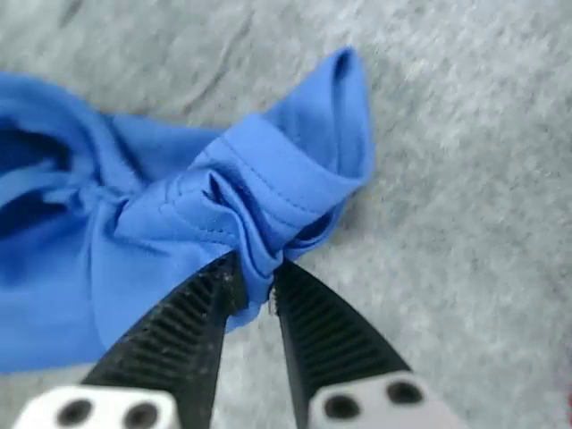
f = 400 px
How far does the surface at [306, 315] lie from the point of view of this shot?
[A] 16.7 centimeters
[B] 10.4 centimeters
[B] 10.4 centimeters
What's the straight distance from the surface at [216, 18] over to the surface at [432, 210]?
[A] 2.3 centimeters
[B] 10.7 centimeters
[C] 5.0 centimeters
[B] 10.7 centimeters
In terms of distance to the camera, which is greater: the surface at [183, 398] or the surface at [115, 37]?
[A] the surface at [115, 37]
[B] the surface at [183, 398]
[A] the surface at [115, 37]
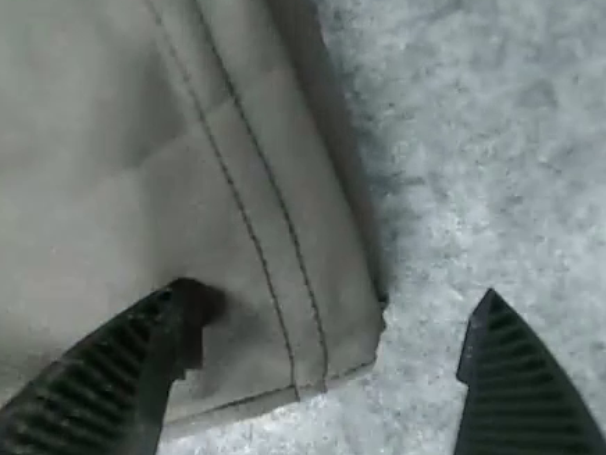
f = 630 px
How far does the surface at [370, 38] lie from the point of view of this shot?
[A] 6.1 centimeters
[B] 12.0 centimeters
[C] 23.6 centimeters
[B] 12.0 centimeters
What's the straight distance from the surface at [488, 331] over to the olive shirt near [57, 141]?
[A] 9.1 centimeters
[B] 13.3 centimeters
[A] 9.1 centimeters
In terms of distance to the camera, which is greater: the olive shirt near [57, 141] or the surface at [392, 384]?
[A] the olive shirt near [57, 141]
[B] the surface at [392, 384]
[B] the surface at [392, 384]
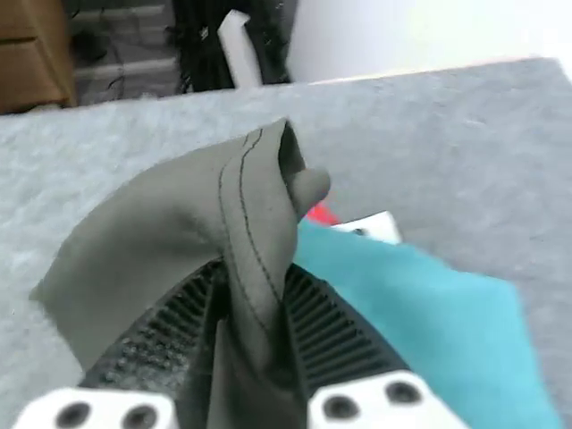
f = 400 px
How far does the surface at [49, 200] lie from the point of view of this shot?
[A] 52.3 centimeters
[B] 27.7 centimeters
[B] 27.7 centimeters
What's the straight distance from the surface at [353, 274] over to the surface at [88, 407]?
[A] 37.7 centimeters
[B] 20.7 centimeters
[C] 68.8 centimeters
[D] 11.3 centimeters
[B] 20.7 centimeters
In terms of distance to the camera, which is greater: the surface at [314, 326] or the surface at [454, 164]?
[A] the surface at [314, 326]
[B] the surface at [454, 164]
[B] the surface at [454, 164]
